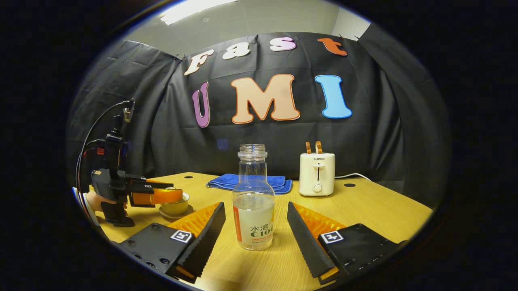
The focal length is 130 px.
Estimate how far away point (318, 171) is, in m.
0.376
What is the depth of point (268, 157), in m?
0.666
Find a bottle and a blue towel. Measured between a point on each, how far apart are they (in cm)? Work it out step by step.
Bottle: at (252, 192), depth: about 14.3 cm
Blue towel: at (225, 182), depth: about 55.4 cm
Difference across the image: about 18.6 cm
Depth difference = 55.4 - 14.3 = 41.1 cm
Distance = sqrt(difference across the image^2 + depth difference^2) = sqrt(18.6^2 + 41.1^2) = 45.1 cm
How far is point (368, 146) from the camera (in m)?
0.487
